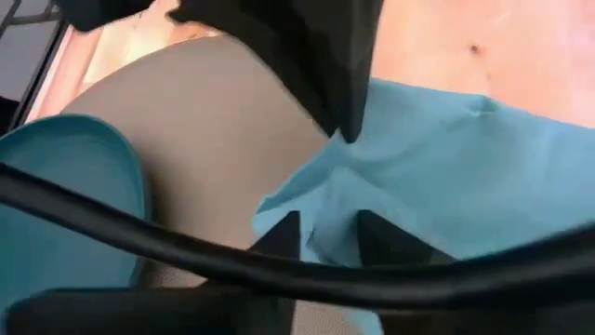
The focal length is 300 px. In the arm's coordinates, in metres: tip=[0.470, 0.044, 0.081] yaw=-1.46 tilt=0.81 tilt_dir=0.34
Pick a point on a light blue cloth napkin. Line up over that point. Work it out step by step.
Light blue cloth napkin: at (469, 170)
Where the gripper would land: (336, 234)
Error right in the picture: about 0.067 m
Error up in the picture: about 0.034 m
Picture right, in the arm's axes = (cos(yaw), sin(yaw)) = (cos(-1.46), sin(-1.46)) = (0.111, -0.994)
Picture up, in the arm's axes = (-sin(yaw), cos(yaw)) = (0.994, 0.111)
Move = error right * picture right + error up * picture up = 0.067 * (0.111, -0.994) + 0.034 * (0.994, 0.111) = (0.041, -0.063) m
Target = tip + move = (0.470, 0.044) + (0.041, -0.063) = (0.511, -0.019) m
Distance to move = sqrt(0.041^2 + (-0.063)^2) = 0.075 m
Lined up before the move (within 0.02 m)? 0.075 >= 0.02, so no
